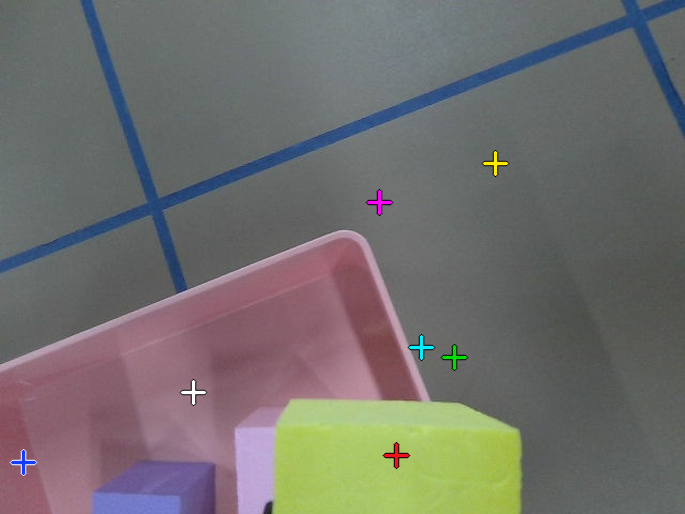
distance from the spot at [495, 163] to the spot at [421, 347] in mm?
148 millimetres
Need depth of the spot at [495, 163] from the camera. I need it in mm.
369 millimetres
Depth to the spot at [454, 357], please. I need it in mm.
363 millimetres
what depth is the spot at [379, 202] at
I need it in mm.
378 millimetres
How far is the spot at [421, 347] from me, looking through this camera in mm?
366 millimetres
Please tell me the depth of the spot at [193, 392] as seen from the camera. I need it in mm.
385 millimetres
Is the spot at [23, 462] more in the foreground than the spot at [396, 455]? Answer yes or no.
no
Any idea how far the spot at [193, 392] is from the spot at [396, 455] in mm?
304 millimetres
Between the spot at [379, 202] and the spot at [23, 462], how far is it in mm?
347 millimetres
